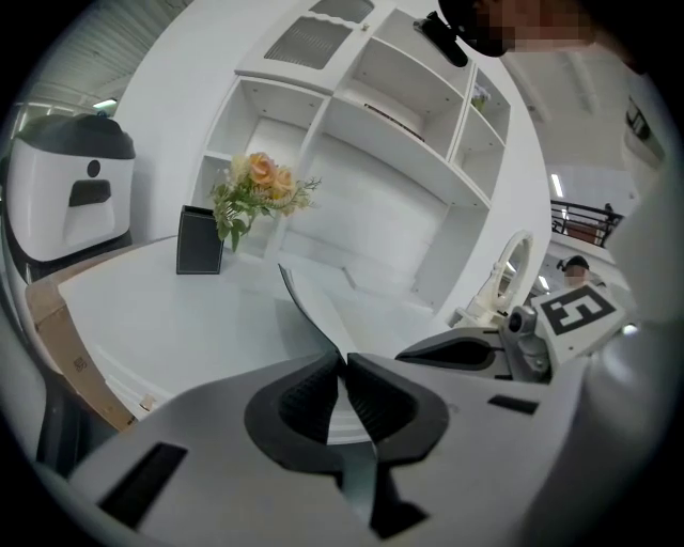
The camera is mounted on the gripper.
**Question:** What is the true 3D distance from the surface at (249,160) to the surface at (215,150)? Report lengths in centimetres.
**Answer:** 38.4 centimetres

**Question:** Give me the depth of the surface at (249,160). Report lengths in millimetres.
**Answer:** 162 millimetres

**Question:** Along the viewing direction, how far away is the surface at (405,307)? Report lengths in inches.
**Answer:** 23.0 inches

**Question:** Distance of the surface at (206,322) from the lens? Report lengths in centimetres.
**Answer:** 18.6 centimetres

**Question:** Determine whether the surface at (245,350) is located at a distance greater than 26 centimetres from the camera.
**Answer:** No

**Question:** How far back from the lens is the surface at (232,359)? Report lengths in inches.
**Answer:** 6.3 inches

